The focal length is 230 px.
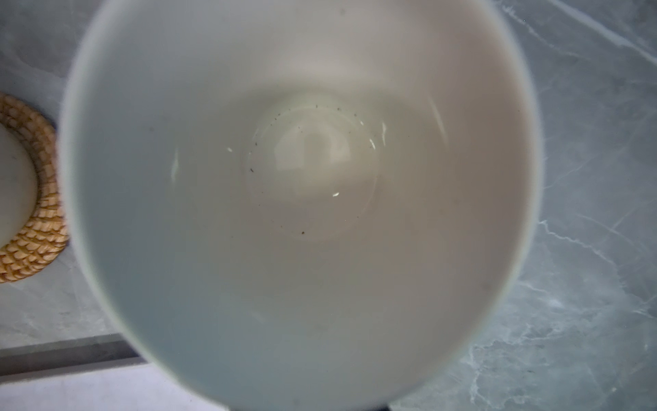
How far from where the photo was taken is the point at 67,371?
0.142 meters

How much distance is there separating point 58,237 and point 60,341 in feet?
0.219

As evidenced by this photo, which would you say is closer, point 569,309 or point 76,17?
point 76,17

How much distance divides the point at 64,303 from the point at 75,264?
26mm

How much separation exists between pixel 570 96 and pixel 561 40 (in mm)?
32

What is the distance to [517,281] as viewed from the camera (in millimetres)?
152

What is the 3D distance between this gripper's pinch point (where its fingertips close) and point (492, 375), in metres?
0.147

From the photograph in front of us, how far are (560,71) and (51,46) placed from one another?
30.4 centimetres

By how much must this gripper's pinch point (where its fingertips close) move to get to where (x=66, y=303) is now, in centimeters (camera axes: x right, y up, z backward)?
(-16.4, -1.1, -5.3)

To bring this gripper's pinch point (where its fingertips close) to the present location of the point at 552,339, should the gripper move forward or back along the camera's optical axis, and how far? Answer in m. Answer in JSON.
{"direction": "forward", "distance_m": 0.061}

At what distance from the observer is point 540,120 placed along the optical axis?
14.2 cm

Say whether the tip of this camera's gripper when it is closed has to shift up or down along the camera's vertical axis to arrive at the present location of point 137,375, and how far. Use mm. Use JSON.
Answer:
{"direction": "down", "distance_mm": 56}

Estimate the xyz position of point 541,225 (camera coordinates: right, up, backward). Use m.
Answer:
(0.143, -0.015, -0.149)

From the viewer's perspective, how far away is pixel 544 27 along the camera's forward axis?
0.452 ft

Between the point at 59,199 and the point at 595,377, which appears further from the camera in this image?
the point at 595,377

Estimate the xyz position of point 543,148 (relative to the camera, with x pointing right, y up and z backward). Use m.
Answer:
(0.140, 0.030, -0.144)

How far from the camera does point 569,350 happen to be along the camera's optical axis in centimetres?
15.8

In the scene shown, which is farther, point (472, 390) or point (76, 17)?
point (472, 390)

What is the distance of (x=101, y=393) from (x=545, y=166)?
1.043ft

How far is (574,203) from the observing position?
14.8 centimetres

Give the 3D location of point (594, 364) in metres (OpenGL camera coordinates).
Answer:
(0.189, -0.106, -0.159)

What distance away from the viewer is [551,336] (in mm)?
156

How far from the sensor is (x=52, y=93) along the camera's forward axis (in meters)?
0.136

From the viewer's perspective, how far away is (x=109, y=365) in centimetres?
14.2
